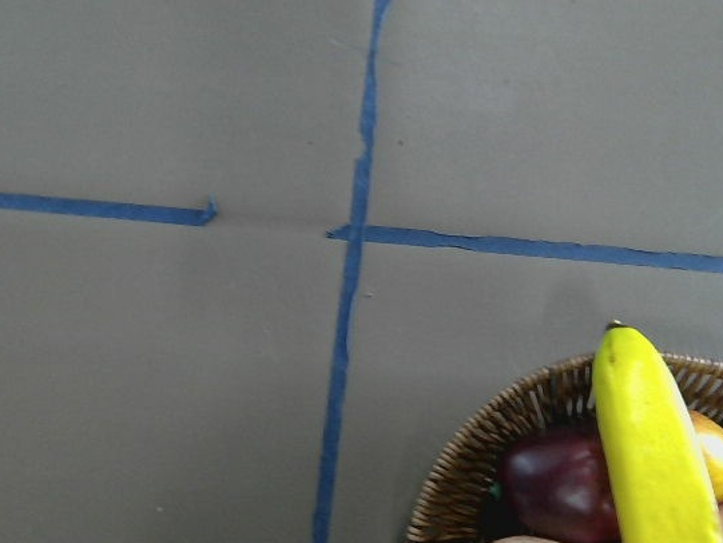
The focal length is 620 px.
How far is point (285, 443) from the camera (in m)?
0.36
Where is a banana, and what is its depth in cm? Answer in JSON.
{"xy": [664, 498], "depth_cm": 26.0}
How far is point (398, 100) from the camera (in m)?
0.38
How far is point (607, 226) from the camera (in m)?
0.37
